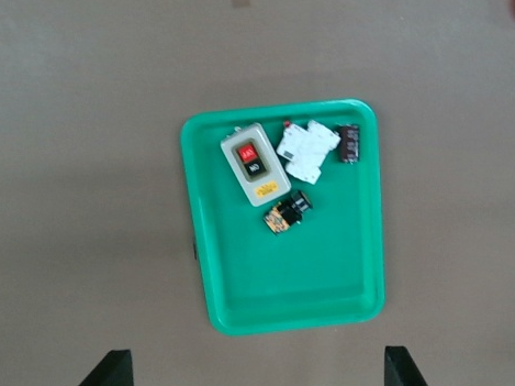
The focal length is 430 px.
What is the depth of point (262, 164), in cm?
55.3
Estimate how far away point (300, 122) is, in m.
0.584
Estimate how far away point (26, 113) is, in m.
0.572
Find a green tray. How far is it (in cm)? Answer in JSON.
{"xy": [312, 275], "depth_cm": 65.0}
